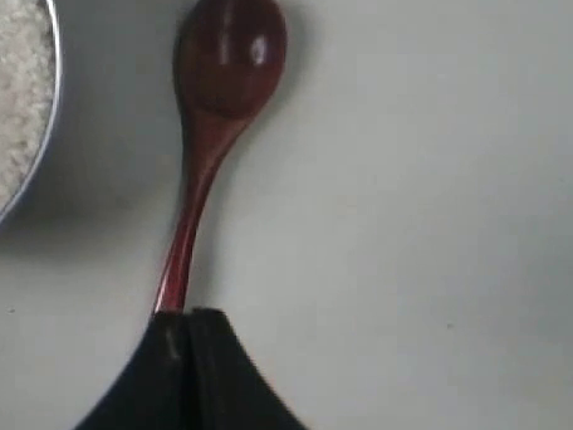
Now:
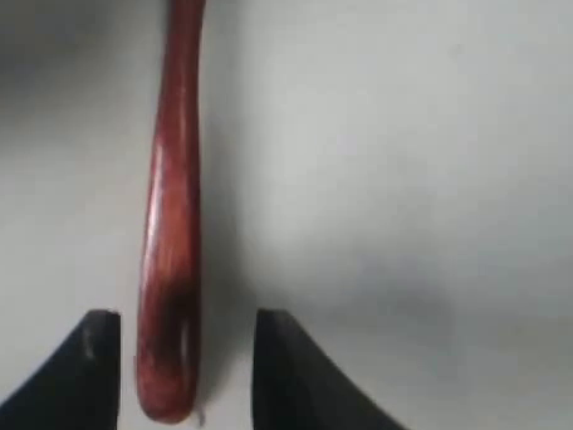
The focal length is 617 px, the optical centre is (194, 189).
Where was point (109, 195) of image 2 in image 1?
[126, 303]
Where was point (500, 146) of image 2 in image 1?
[362, 312]
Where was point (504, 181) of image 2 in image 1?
[361, 333]
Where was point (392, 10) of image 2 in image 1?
[312, 222]
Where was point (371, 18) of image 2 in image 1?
[299, 224]
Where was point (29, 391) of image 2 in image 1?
on the gripper
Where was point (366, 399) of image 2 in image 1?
on the gripper
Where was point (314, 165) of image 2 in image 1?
[252, 305]
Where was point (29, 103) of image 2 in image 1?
[89, 239]
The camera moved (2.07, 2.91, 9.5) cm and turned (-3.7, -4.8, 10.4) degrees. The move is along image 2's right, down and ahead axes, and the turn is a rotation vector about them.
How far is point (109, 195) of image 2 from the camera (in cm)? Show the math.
Same point in image 1: (126, 303)
Lens distortion: small
With the camera's turn undone = (126, 303) rotated by (3.7, 4.8, -10.4) degrees = (196, 268)
Disparity in x = 196 - 109 = 87 px
Pixels from centre = 196 - 194 = 2 px
Depth = (focal length * move right - pixels from centre * move ahead) / disparity = (617 * 2.07 - 2 * 9.5) / 87 = (1277.19 - 19) / 87 = 1258.19 / 87 = 14.5 cm
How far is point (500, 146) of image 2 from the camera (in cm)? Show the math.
Same point in image 1: (362, 312)
Lens distortion: small
With the camera's turn undone = (362, 312) rotated by (3.7, 4.8, -10.4) degrees = (433, 237)
Disparity in y = 237 - 146 = 91 px
Pixels from centre = 237 - 189 = 48 px
Depth = (focal length * move down - pixels from centre * move ahead) / disparity = (617 * 2.91 - 48 * 9.5) / 91 = (1795.47 - 456) / 91 = 1339.47 / 91 = 14.7 cm
